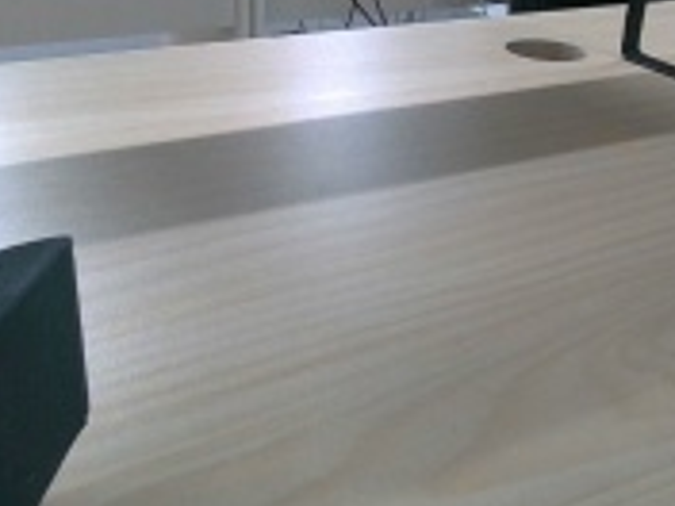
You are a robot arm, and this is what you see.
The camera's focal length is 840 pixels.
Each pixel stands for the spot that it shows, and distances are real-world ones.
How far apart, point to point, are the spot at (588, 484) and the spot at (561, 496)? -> around 6 mm
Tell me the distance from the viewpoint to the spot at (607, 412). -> around 164 mm
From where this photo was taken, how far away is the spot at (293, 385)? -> around 168 mm
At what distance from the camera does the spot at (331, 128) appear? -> around 298 mm
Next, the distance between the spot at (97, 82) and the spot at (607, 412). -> around 245 mm
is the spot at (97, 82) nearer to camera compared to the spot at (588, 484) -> no
